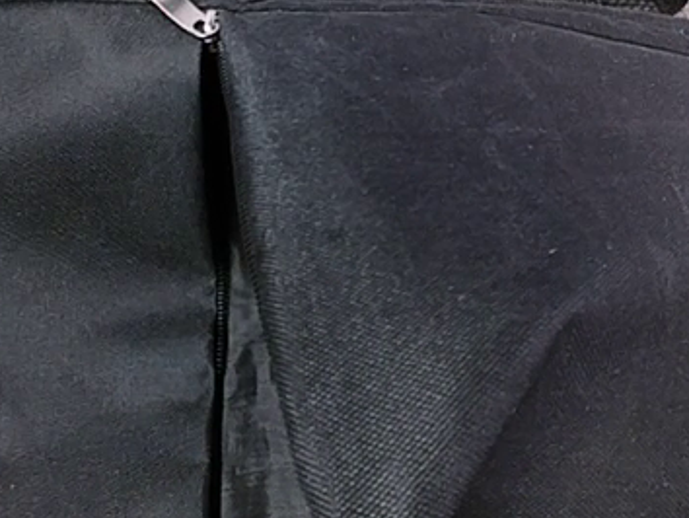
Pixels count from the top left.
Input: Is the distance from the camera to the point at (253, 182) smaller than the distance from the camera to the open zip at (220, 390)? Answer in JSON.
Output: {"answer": true}
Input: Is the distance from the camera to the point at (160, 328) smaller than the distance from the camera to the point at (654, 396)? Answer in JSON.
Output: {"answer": false}
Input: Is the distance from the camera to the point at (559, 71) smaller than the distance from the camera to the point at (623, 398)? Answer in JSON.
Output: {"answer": false}
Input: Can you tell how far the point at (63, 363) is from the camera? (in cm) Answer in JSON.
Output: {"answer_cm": 18.0}
